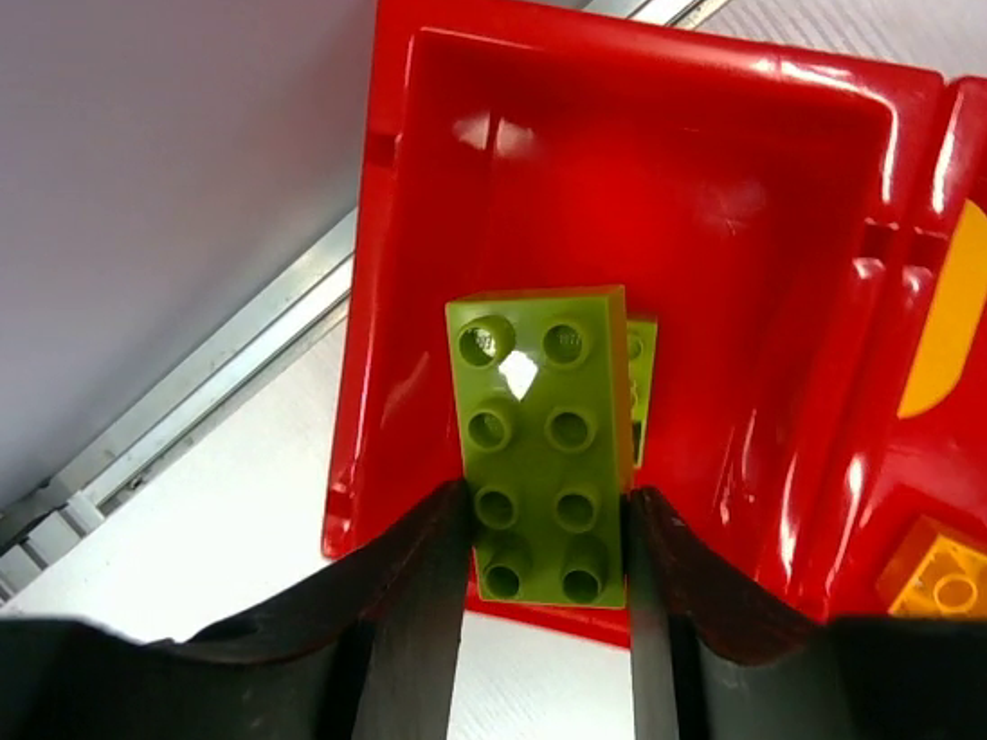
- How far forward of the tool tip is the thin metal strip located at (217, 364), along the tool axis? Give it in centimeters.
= 11.1
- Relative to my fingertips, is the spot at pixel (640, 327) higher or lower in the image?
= Higher.
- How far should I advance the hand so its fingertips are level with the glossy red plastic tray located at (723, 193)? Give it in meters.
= 0.113
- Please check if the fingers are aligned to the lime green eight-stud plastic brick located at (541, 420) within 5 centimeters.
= Yep.
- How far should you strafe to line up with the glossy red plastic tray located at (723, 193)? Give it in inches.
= 2.1 right
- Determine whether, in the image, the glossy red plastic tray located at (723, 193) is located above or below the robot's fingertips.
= Above.
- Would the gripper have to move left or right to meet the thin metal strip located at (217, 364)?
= left
